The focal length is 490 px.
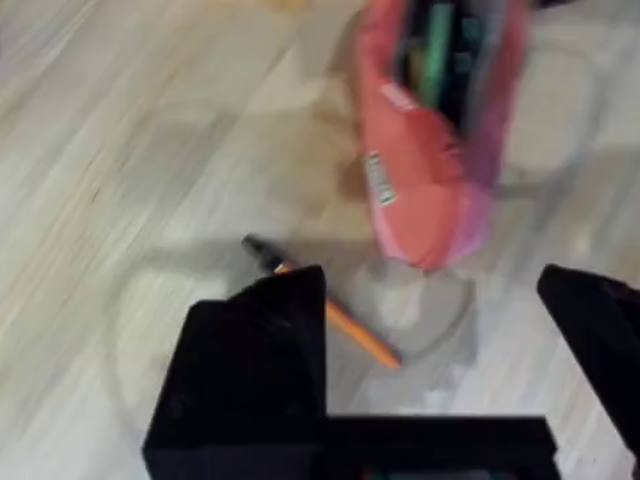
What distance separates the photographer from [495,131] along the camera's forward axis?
31.3cm

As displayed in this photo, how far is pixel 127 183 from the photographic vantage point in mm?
359

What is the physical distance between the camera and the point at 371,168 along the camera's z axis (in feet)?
1.141

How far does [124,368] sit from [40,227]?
0.118m

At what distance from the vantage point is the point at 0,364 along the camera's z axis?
13.17 inches

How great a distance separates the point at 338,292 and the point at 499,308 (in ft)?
0.415

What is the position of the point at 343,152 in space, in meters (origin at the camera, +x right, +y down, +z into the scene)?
(0.018, -0.068, 0.377)

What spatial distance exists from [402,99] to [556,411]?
263 mm

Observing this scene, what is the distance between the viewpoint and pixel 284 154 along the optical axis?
0.373 metres

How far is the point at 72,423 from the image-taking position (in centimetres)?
33.4

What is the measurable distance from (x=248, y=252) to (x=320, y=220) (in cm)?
5.9

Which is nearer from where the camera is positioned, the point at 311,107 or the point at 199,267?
the point at 199,267

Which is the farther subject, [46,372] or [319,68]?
[319,68]

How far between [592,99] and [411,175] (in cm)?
20.8

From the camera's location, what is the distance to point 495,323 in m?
0.373

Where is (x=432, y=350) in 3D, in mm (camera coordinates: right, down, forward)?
(85, 83, 365)

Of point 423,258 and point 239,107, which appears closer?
point 423,258

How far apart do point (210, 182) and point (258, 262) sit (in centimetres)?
7.0

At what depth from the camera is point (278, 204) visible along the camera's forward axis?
36.7cm

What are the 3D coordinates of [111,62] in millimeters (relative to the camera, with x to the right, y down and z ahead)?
(-158, -135, 369)

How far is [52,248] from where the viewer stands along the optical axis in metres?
0.348
